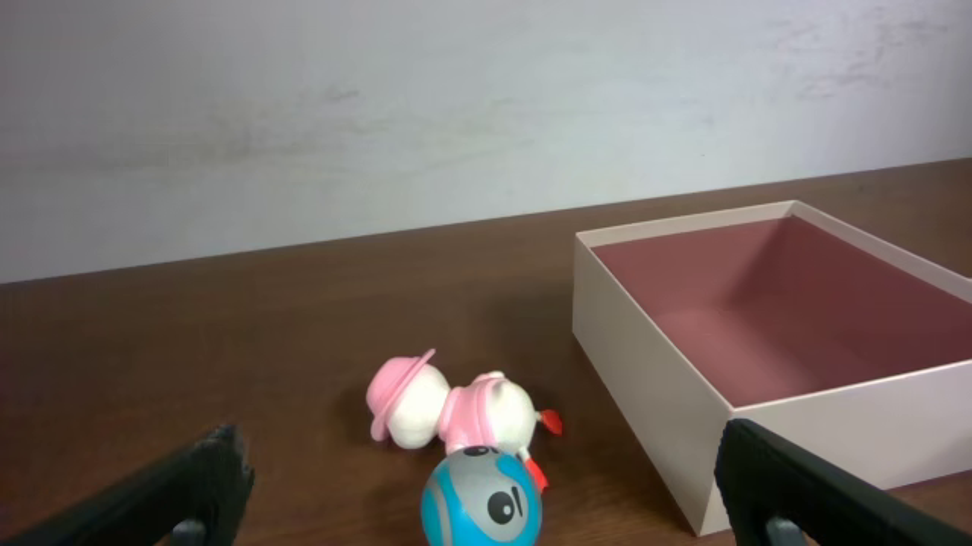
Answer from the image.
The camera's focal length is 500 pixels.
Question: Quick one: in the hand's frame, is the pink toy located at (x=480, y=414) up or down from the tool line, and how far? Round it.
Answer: The gripper should go 13 centimeters down.

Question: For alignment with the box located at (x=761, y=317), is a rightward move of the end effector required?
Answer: yep

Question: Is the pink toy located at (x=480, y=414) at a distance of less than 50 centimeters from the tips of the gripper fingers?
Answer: yep

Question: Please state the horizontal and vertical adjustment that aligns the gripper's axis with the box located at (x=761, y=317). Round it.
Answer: It's 23 centimeters right and 14 centimeters down.

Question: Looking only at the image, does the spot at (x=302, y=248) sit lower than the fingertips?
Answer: Nope.

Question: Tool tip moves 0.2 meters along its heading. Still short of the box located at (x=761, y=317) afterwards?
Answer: yep

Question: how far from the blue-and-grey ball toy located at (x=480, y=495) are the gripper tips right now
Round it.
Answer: Around 14 centimeters, I'd say.

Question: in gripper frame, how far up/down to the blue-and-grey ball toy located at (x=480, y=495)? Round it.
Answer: You'd move 11 centimeters down.

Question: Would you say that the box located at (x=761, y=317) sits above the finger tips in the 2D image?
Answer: Yep.

